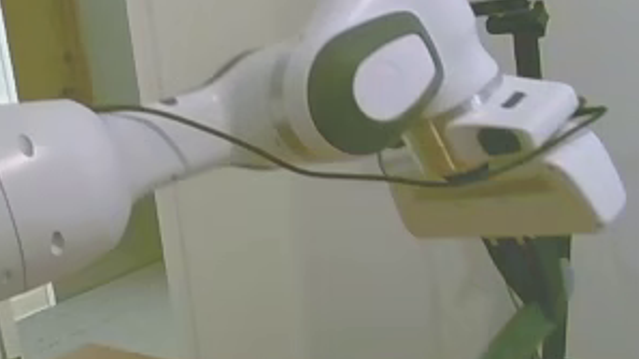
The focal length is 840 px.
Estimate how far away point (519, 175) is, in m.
0.623
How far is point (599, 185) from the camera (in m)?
0.593
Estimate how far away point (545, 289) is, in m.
0.702
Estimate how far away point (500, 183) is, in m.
0.643
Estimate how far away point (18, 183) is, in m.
0.446
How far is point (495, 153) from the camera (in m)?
0.604
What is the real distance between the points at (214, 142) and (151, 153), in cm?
5.9
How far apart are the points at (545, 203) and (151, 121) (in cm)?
29.4
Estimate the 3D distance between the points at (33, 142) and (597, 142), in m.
0.394
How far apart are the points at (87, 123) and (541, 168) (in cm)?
32.7
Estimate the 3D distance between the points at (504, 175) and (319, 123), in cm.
17.0
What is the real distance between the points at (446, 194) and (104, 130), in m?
0.318
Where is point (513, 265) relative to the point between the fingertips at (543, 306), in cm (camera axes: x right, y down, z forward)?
-3.3, -3.5, -2.2
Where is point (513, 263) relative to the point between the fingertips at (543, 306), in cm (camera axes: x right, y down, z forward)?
-3.4, -3.7, -2.4
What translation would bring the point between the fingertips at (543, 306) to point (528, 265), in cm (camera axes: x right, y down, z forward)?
-2.6, -3.5, -3.5
